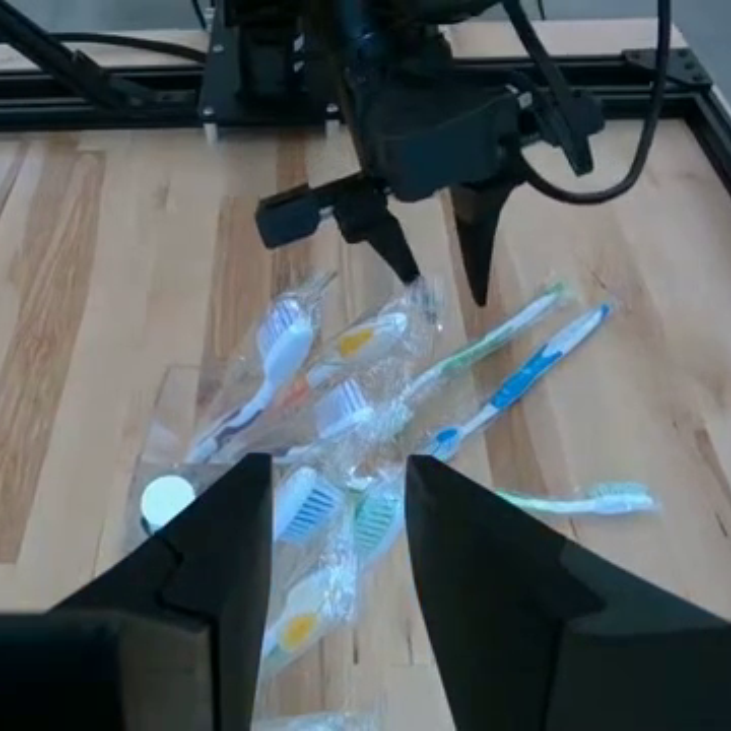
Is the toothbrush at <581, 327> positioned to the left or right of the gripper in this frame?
Right.
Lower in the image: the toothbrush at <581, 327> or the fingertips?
The fingertips.
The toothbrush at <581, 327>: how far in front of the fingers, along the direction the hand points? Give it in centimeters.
31.3 cm.
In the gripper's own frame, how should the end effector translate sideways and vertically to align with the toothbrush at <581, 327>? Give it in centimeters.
Right by 18.6 cm, down by 7.0 cm.
